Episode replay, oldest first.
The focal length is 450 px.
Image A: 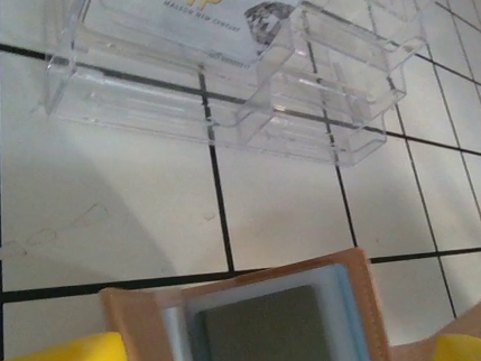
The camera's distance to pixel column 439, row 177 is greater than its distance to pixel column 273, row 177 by 12.4 cm.
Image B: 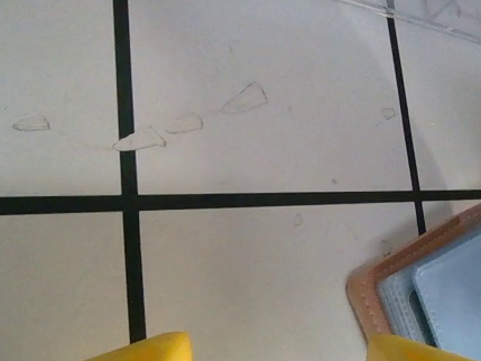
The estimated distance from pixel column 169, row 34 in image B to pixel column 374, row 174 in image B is 7.8 cm.
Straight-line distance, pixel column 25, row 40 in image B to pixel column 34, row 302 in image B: 5.9 cm.
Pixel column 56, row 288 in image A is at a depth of 16.7 cm.
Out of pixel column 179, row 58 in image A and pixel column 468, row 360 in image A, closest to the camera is pixel column 468, row 360 in image A.
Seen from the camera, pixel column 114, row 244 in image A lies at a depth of 18.5 cm.
